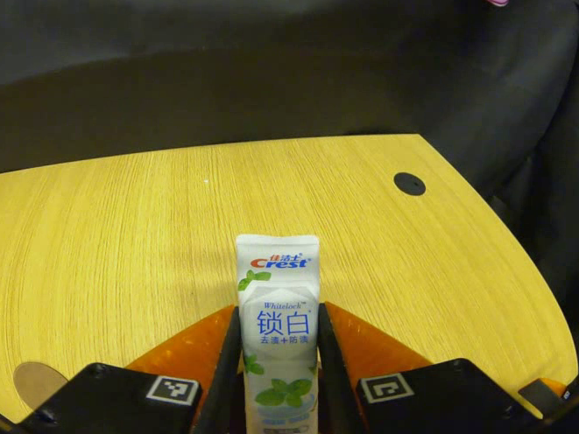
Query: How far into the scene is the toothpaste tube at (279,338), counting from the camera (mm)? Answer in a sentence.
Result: The toothpaste tube at (279,338) is at a depth of 122 mm.
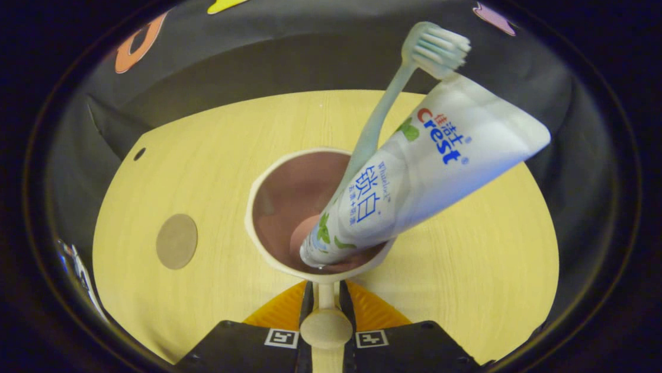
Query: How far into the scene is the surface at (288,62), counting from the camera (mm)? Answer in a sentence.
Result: The surface at (288,62) is at a depth of 328 mm.
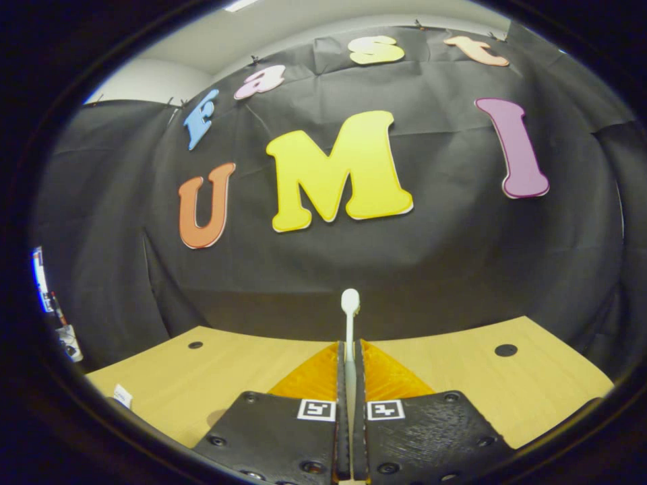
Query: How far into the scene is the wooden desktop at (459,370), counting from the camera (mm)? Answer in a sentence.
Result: The wooden desktop at (459,370) is at a depth of 290 mm.
